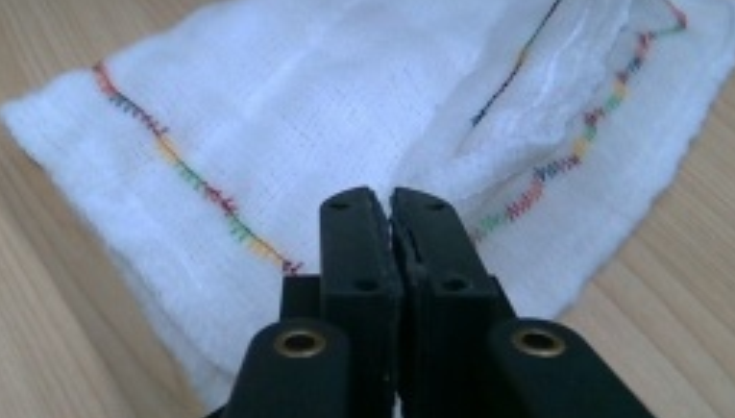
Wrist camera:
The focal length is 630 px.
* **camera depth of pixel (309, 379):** 2.5 inches
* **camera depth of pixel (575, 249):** 7.6 inches
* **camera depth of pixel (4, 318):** 5.6 inches
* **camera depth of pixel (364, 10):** 8.4 inches
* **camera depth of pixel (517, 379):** 2.6 inches
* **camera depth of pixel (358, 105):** 7.4 inches
